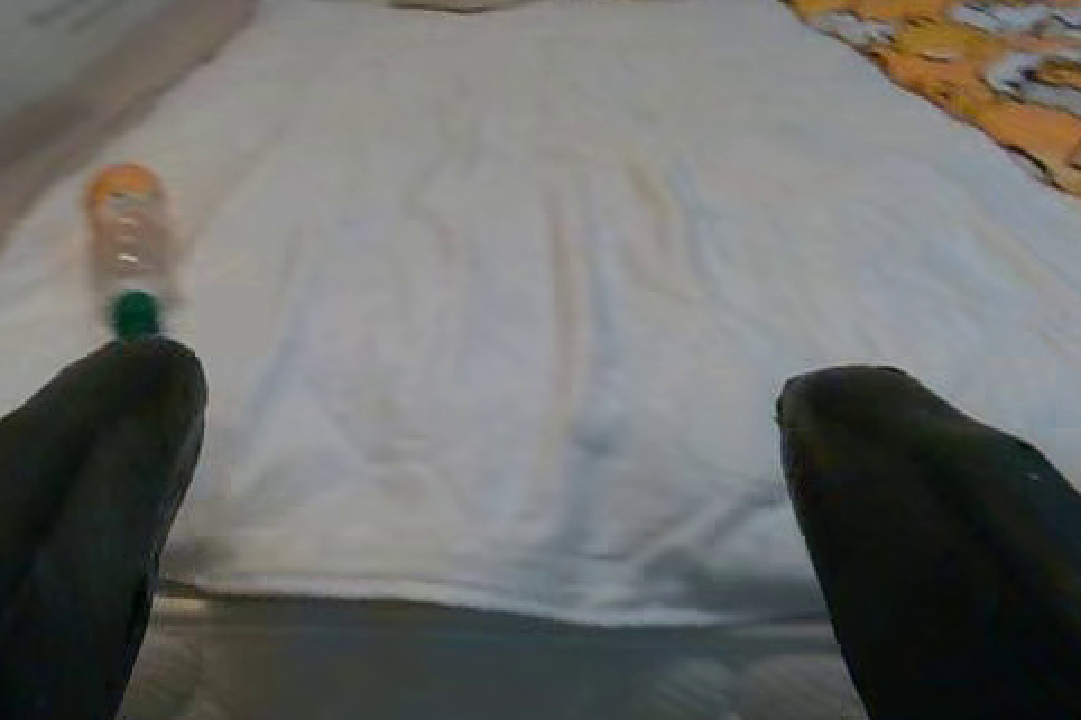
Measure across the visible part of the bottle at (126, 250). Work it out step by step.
Physical size ≈ 4.8 cm
Edges: (93, 254), (171, 246)
Size in pixels = sqrt((171 - 93)^2 + (254 - 246)^2) = 78 px
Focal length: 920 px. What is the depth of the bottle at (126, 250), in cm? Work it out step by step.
Depth = focal length * physical size / size in pixels = 920 * 4.8 / 78 = 56.6 cm
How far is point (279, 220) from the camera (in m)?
0.668
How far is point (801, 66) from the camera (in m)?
0.967
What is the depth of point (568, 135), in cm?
80.9
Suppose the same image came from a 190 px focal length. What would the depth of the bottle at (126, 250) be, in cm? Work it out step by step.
Depth = focal length * physical size / size in pixels = 190 * 4.8 / 78 = 11.7 cm
